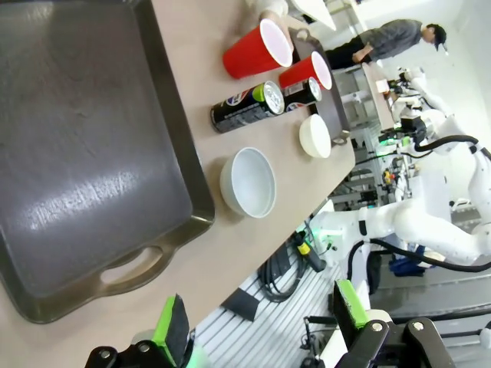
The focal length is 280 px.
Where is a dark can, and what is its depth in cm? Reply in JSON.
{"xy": [259, 103], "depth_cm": 38.1}
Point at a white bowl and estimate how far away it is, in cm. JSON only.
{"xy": [248, 184], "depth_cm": 46.8}
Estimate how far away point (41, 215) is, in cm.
22.2
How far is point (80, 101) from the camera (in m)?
0.27
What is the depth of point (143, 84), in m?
0.34
